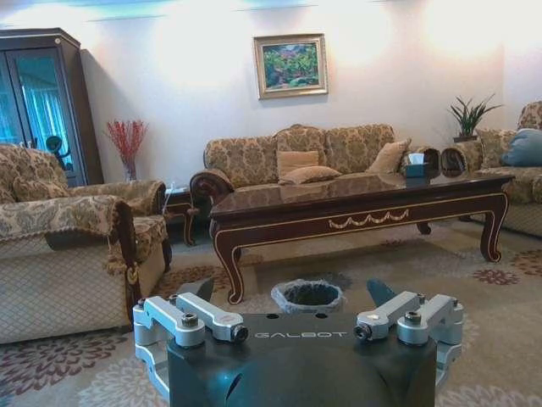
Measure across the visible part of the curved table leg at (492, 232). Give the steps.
True size ≈ 38.2 cm
Edges: (489, 260), (498, 196)
Apparent size = √((498 − 489)² + (260 − 196)²) = 65 px
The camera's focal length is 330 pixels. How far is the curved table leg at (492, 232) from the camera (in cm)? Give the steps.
Distance = focal length × true size / apparent size = 330 × 38.2 / 65 = 193.9 cm
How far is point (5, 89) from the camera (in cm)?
305.0
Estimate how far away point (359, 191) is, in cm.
186.3
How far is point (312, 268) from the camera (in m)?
2.195
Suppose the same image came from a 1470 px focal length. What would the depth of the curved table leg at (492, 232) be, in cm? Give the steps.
Distance = focal length × true size / apparent size = 1470 × 38.2 / 65 = 863.9 cm
